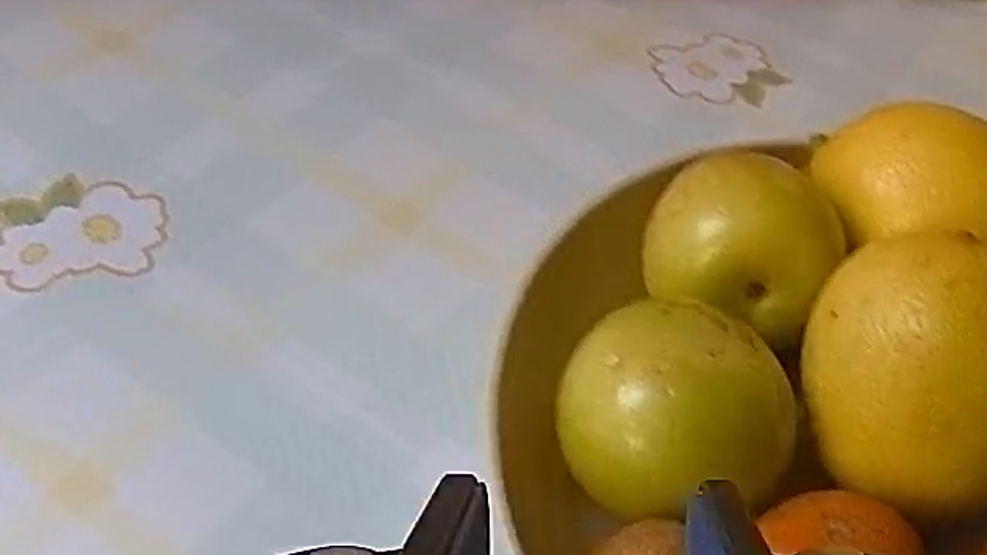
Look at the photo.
Q1. is the green fruit at (676, 395) down or up from the bowl at (589, 268) in the photo? one word answer
A1. Down

Q2. Is the green fruit at (676, 395) too wide to fit between the fingers when they open to 3 centimeters?
A2. Yes

Q3. Which way, right or left, should the green fruit at (676, 395) be shifted to be centred horizontally in the image?
A3. Left

